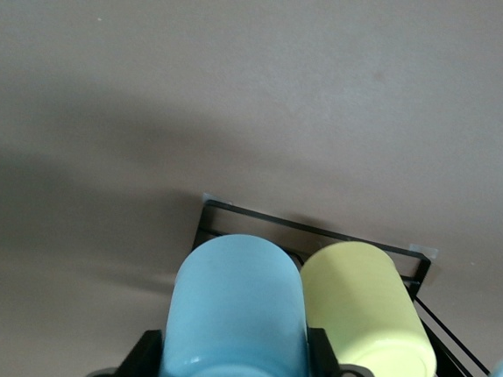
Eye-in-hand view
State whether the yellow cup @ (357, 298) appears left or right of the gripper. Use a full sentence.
From the hand's current position, the yellow cup @ (357, 298) is to the right.

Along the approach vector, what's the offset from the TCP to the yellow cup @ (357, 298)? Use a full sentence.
Along where the gripper points, the separation between its tips and the yellow cup @ (357, 298) is 5.4 centimetres.

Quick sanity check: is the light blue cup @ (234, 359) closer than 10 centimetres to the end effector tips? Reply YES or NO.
YES

